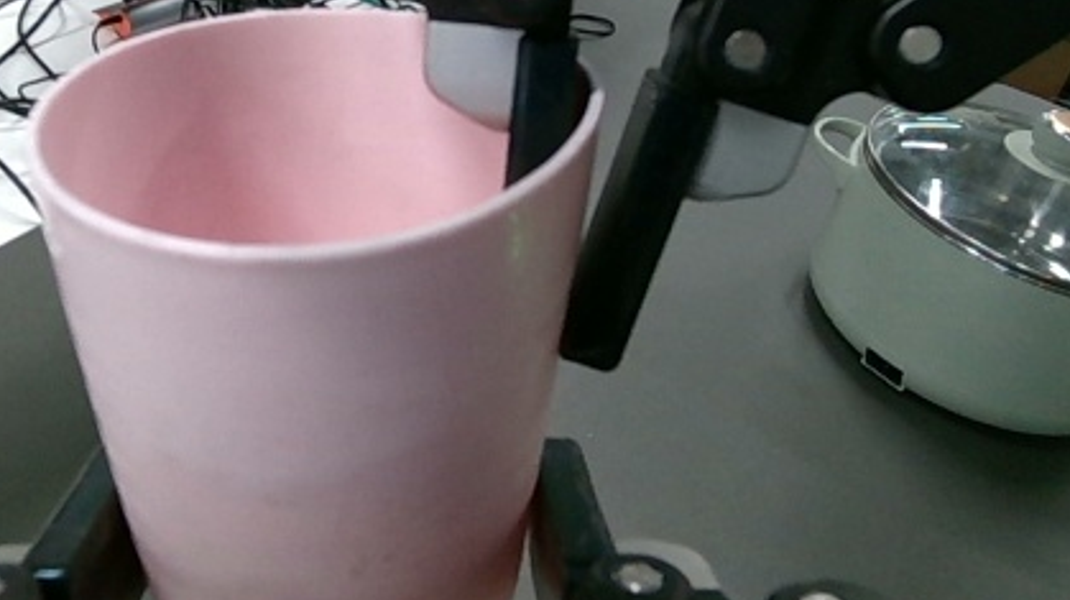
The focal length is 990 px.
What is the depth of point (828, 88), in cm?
12.4
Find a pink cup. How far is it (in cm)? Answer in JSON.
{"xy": [312, 297], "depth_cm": 9.4}
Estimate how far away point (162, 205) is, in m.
0.146
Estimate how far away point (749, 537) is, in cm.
58.1
